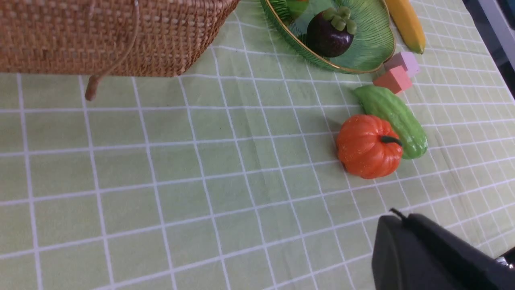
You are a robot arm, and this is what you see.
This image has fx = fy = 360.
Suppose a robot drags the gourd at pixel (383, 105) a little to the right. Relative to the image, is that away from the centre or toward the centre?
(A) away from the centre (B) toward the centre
A
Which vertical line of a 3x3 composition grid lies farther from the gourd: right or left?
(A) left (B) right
A
